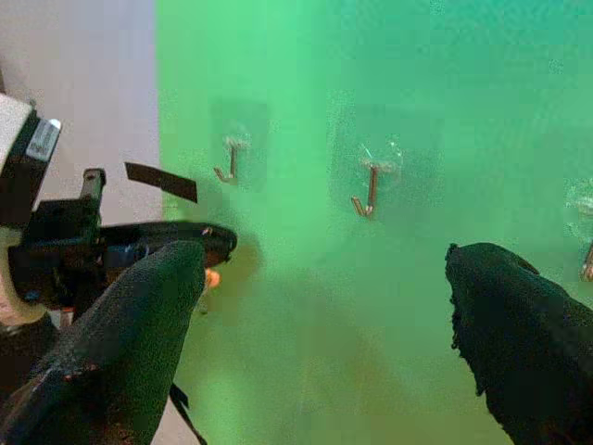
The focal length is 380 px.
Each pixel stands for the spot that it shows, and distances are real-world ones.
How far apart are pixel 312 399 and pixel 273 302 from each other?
2.66 inches

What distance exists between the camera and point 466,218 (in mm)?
154

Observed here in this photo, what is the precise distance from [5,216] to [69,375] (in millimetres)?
136

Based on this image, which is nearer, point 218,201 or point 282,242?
point 282,242

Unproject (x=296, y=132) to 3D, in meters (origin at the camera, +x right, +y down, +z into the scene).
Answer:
(-0.001, -0.048, 0.206)

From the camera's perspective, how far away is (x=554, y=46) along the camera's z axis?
123mm

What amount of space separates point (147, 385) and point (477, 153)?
0.137 m

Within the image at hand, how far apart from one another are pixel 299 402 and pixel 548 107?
225 millimetres

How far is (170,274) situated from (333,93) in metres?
0.135

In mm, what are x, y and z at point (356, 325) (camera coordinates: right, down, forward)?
(32, 58, 205)

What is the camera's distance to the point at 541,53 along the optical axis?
4.96 inches

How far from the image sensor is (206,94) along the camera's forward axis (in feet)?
0.827

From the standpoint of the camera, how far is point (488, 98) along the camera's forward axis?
0.140 meters

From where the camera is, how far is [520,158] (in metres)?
0.137

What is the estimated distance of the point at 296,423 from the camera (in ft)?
0.867

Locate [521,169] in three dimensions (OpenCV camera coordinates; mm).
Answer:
(82, -18, 138)

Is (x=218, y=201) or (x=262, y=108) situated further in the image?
(x=218, y=201)

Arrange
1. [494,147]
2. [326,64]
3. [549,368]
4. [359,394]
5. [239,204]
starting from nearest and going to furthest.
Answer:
[549,368] → [494,147] → [326,64] → [359,394] → [239,204]

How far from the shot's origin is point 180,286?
85 millimetres

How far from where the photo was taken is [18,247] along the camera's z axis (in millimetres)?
173

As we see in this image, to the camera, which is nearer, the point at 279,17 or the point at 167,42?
the point at 279,17

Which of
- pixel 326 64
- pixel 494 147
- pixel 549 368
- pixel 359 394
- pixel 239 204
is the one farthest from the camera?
pixel 239 204

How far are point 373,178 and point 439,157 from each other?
0.108 feet
